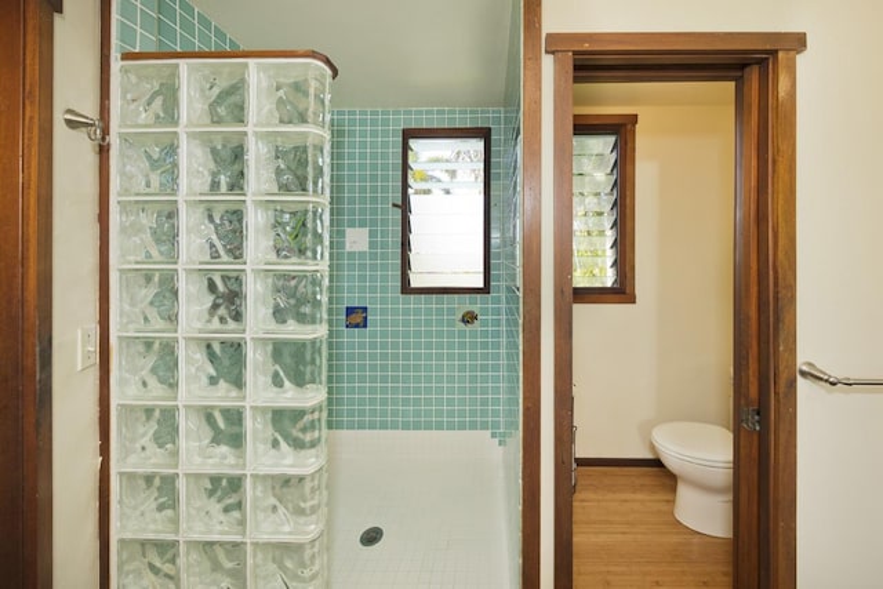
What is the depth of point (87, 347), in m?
1.159
